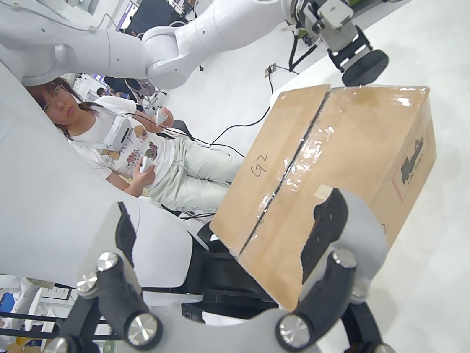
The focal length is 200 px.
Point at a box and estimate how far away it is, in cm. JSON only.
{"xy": [368, 142], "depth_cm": 23.1}
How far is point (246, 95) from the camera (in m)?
1.939
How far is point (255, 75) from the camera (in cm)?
197.2
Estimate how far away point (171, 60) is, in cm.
42.5
